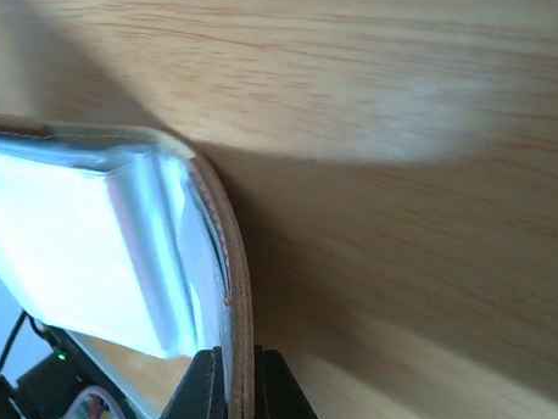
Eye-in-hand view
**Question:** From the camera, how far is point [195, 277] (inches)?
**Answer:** 4.9 in

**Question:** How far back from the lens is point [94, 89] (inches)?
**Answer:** 4.7 in

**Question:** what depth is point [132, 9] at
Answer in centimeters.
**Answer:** 8.9 cm

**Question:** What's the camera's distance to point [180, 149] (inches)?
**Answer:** 4.0 in

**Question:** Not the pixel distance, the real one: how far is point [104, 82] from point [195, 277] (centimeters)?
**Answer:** 5.5 cm

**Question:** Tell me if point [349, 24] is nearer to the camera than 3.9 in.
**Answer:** yes

